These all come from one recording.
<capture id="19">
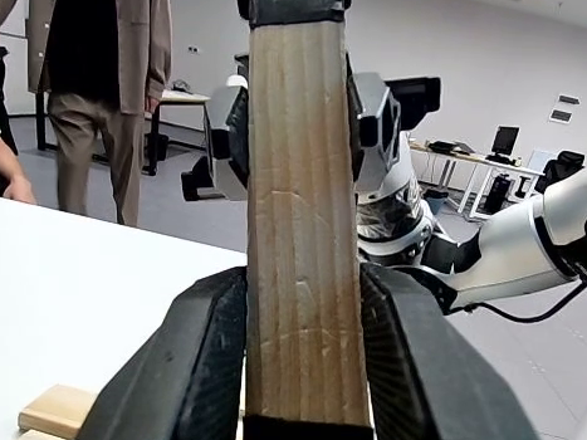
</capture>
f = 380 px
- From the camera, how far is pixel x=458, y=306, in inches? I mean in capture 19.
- Approximately 14.1 in.
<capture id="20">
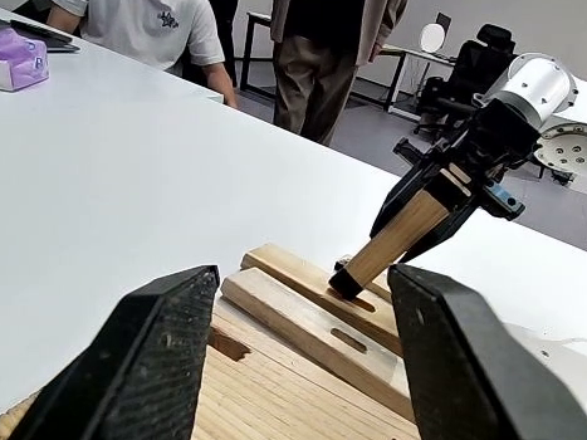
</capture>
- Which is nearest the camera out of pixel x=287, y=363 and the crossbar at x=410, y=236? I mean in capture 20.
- Pixel x=287, y=363.
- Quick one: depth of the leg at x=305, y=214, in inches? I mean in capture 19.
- Approximately 3.8 in.
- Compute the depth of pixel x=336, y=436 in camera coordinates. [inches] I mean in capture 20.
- Approximately 7.8 in.
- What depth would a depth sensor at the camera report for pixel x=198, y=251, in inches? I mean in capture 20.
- Approximately 14.1 in.
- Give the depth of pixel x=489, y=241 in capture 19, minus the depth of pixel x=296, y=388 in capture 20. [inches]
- 4.5 in.
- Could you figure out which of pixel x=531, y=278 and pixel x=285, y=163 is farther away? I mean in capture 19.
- Pixel x=531, y=278.
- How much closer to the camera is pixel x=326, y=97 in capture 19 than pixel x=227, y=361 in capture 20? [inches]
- 4.5 in.
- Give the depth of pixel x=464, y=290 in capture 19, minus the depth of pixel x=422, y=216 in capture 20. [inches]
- 2.7 in.
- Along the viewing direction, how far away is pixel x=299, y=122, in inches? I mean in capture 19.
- Approximately 4.2 in.
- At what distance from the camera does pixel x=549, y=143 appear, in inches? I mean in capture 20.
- Approximately 12.7 in.
